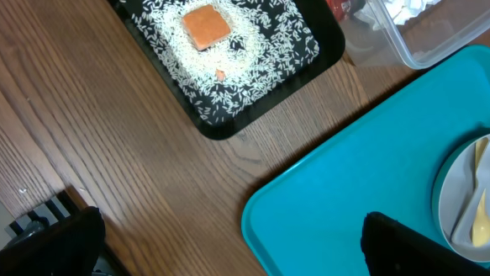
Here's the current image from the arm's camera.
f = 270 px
In the wrist camera's image, what's the vertical gap between the orange cube at pixel (203, 22) and the gripper's pointing direction?
Up: 4.4 cm
I need the approach-axis distance from the fingertips to the bowl at pixel (455, 178).
About 23.9 cm
Determine the left-right offset of the bowl at pixel (455, 178) from the fingertips.
Right: 31.3 cm
